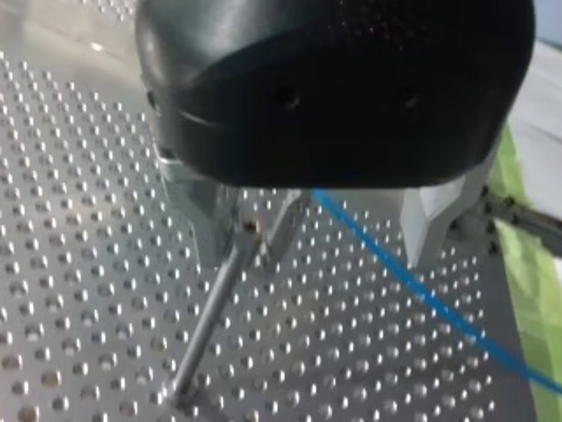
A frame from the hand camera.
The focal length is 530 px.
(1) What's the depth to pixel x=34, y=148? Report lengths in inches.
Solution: Its depth is about 14.4 inches.
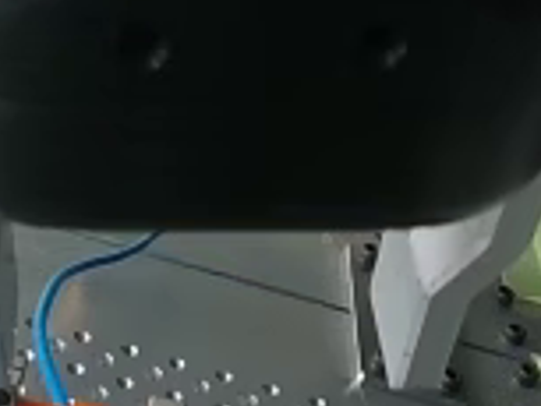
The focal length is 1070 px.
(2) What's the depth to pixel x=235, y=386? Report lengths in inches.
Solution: Its depth is about 16.9 inches.
